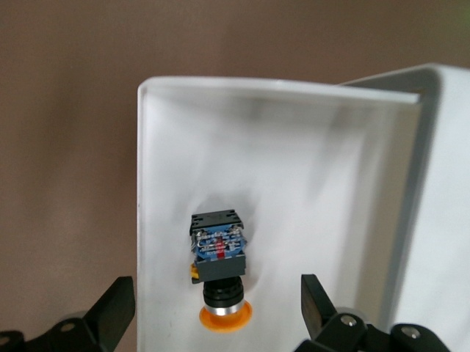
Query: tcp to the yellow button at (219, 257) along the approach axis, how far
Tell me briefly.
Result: About 0.8in, forward only.
